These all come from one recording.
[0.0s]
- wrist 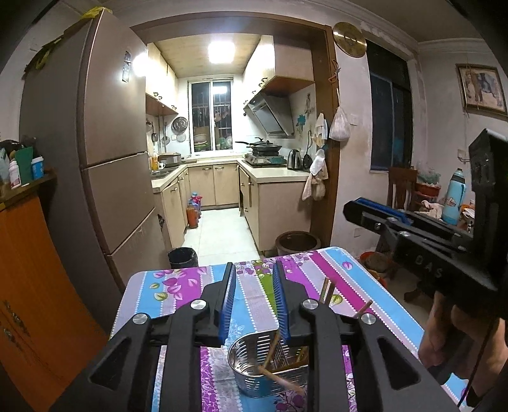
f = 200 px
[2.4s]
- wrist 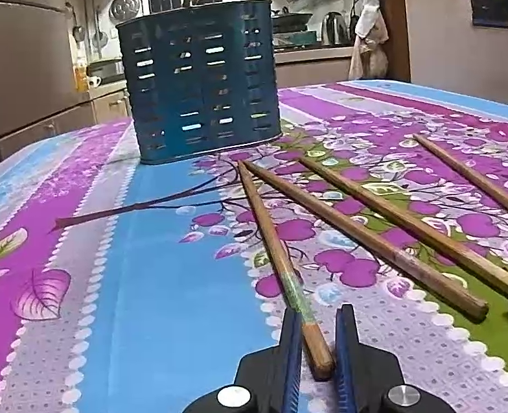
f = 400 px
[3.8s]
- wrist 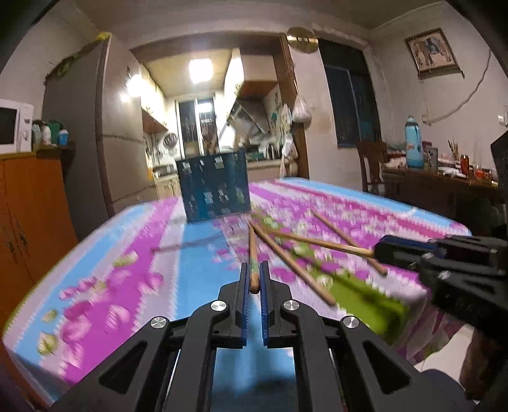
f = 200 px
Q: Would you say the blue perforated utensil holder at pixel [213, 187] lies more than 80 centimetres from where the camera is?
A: no
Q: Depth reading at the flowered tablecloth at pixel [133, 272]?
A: 22 centimetres
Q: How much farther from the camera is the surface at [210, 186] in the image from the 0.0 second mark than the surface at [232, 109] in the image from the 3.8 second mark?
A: 43 centimetres
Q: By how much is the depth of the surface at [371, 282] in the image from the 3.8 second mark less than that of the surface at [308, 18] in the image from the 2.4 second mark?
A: 211 centimetres
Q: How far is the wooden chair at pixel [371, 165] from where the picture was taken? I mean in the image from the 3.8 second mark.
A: 176 centimetres
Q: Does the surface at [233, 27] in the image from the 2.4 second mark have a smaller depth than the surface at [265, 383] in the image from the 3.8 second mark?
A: no
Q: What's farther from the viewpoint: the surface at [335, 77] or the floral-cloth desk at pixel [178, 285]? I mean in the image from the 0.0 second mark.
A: the surface at [335, 77]
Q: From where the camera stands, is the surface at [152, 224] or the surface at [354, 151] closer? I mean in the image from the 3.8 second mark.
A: the surface at [152, 224]
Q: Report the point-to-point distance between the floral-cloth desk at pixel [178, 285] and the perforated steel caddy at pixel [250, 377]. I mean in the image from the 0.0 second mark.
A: 40 centimetres
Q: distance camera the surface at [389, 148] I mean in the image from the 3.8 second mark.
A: 171 centimetres
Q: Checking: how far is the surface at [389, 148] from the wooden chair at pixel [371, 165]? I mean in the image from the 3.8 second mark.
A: 34 centimetres
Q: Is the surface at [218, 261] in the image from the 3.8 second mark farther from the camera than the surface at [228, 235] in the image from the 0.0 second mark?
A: no
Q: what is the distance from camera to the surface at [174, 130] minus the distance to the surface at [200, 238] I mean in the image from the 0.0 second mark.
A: 59 centimetres
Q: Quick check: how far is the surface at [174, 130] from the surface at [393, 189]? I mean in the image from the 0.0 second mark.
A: 324 centimetres
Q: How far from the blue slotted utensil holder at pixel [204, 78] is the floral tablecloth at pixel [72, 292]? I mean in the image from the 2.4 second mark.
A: 24 centimetres
